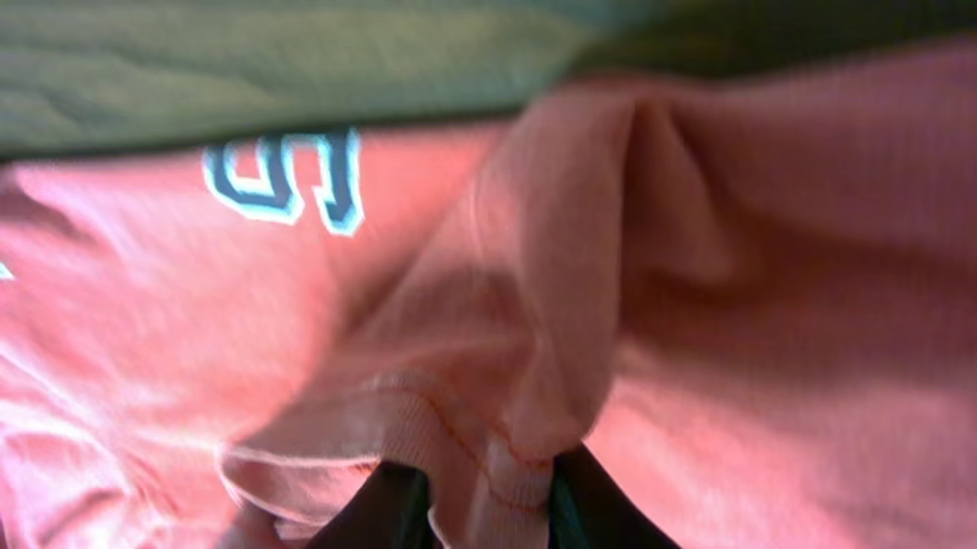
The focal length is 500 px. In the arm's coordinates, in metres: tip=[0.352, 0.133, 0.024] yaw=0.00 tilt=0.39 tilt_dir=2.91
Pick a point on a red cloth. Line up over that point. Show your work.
Red cloth: pixel (657, 269)
Going straight down, the gripper lands at: (529, 378)
Error right in the image ≈ 0.026 m
Error up in the image ≈ 0.031 m
Image right, in the arm's axes = (cos(yaw), sin(yaw)) = (cos(0.00), sin(0.00)) = (1.000, 0.000)
Image up, in the arm's axes = (-sin(yaw), cos(yaw)) = (0.000, 1.000)
Move = error right · image right + error up · image up = 0.026 · (1.000, 0.000) + 0.031 · (0.000, 1.000) = (0.026, 0.031) m
New position = tip + move = (0.352, 0.133) + (0.026, 0.031) = (0.378, 0.164) m
Distance to move = √(0.026² + 0.031²) = 0.040 m
Lined up to begin with (within 0.02 m)? 0.040 ≥ 0.02, so no
